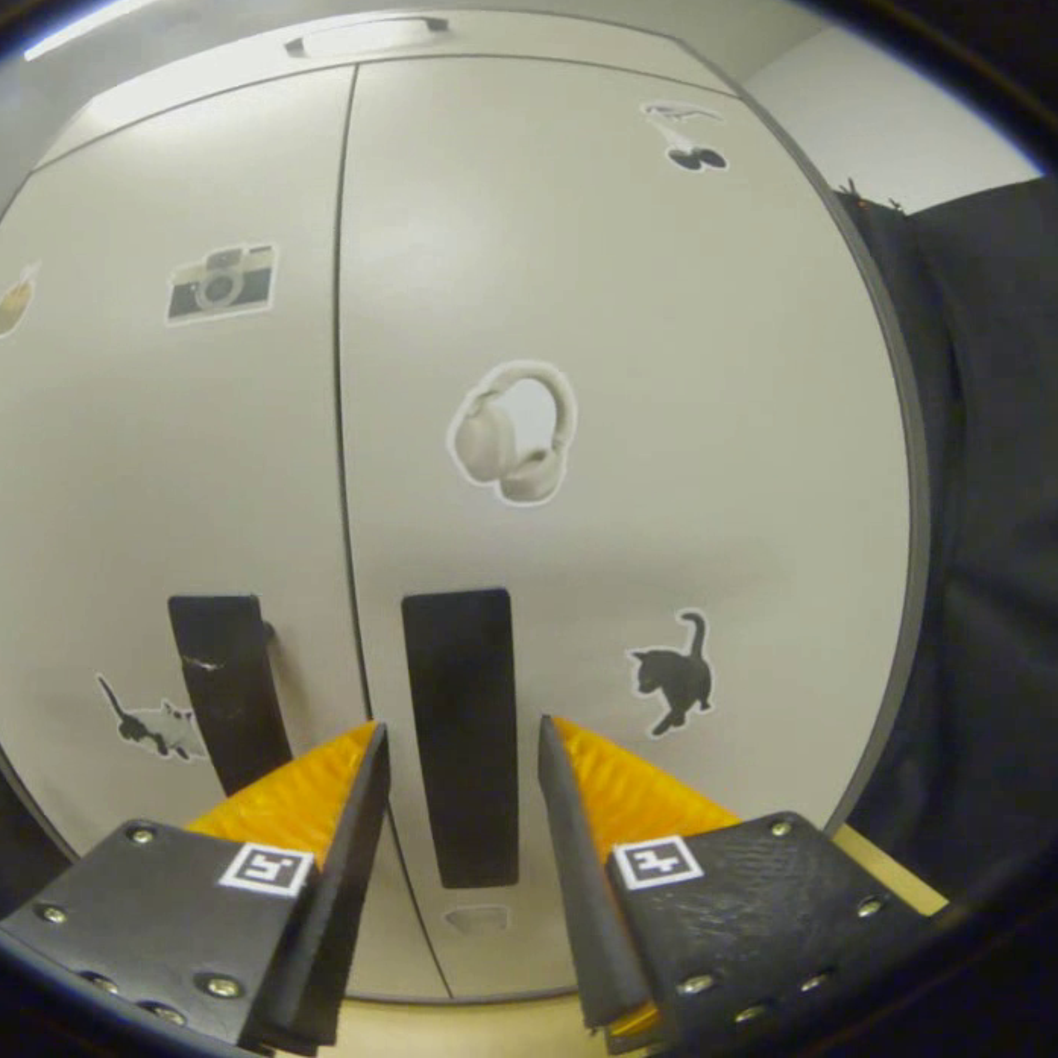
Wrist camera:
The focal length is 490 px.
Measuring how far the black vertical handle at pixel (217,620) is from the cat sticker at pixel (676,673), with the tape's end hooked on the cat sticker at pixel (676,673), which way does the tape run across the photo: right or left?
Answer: left
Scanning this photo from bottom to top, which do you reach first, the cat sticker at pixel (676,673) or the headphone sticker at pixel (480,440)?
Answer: the cat sticker
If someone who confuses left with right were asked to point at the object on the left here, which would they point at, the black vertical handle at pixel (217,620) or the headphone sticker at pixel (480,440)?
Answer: the headphone sticker
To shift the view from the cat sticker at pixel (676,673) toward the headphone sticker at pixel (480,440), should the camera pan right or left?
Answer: left
